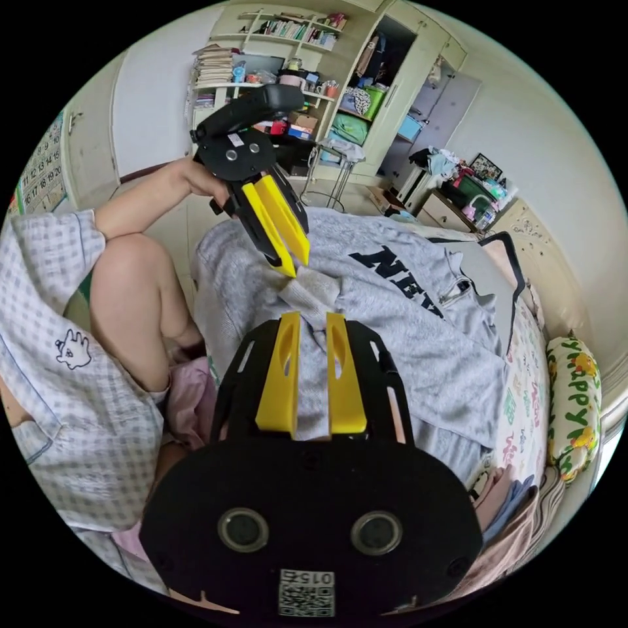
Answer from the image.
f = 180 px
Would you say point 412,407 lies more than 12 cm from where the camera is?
yes
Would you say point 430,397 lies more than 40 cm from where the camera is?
no
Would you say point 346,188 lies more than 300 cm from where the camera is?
no
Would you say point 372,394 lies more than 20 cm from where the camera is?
no
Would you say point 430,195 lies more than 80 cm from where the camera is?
yes
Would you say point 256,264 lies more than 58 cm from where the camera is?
no
